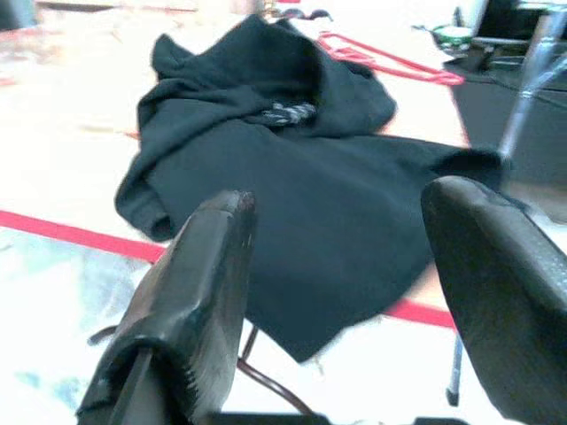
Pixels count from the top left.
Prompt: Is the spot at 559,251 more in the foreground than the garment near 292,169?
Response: yes

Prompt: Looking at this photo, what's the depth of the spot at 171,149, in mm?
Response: roughly 249 millimeters

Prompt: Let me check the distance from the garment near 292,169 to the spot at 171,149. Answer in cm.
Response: roughly 8.5 centimeters

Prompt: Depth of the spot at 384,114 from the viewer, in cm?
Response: roughly 35.5 centimeters

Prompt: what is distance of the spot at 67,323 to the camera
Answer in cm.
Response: roughly 101.9 centimeters

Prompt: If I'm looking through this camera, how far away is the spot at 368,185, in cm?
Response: roughly 24.0 centimeters

